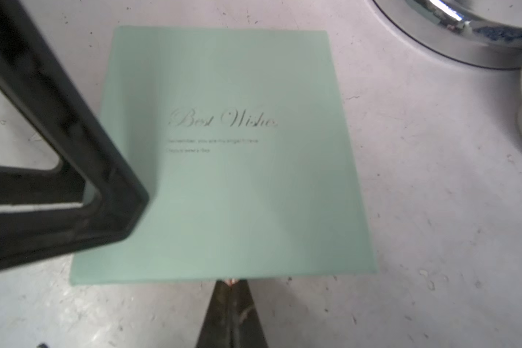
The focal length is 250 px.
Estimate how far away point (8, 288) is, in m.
0.096
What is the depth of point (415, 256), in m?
0.114
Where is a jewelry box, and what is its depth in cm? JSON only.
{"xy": [222, 176], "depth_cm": 8.7}
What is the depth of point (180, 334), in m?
0.095
